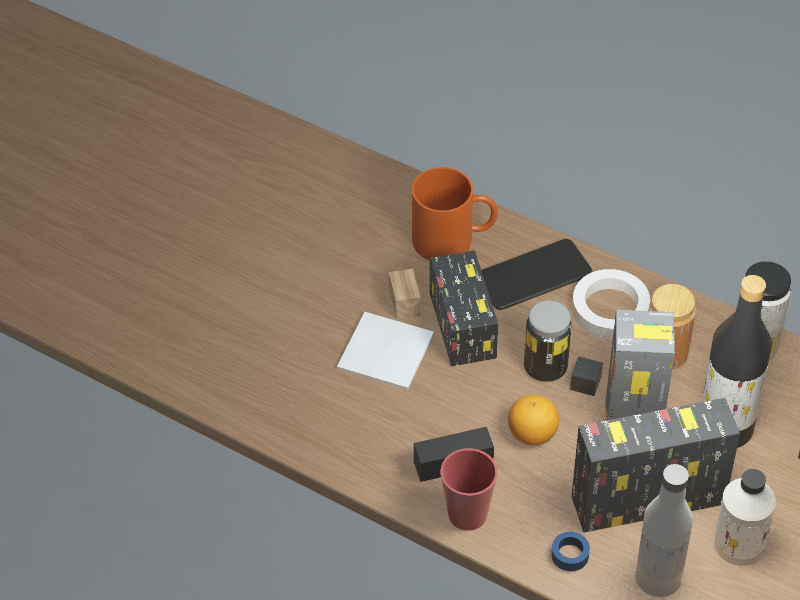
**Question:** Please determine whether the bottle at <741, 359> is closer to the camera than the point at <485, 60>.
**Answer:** Yes

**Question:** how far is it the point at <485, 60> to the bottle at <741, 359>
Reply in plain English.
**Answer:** It comes to 1.73 m.

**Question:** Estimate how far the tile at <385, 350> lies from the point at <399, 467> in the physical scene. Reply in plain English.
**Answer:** 0.20 m or so.

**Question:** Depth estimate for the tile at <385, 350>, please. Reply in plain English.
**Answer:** 2.82 m, roughly.

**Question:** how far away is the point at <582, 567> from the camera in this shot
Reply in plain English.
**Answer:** Roughly 2.59 m.

